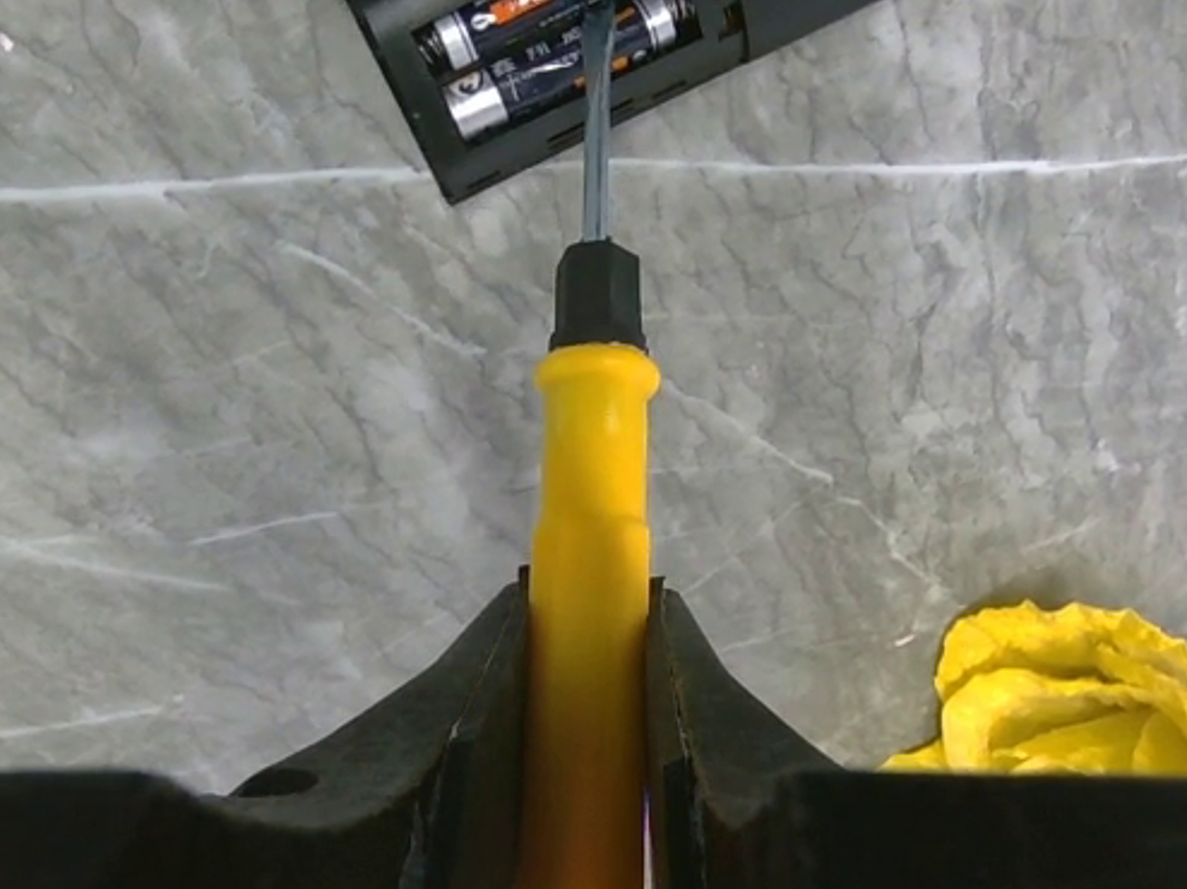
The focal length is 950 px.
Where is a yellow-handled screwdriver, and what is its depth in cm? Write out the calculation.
Pixel: (589, 573)
Edge pixels: (542, 476), (645, 479)
Span in pixels = sqrt((645 - 542)^2 + (479 - 476)^2) = 103 px
Physical span ≈ 1.4 cm
Distance = focal length * physical span / span in pixels = 950 * 1.4 / 103 = 12.9 cm
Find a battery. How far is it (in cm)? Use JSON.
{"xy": [472, 37], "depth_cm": 15.6}
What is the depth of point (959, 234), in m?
0.22
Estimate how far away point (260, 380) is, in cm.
19.0
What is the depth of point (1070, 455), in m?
0.28
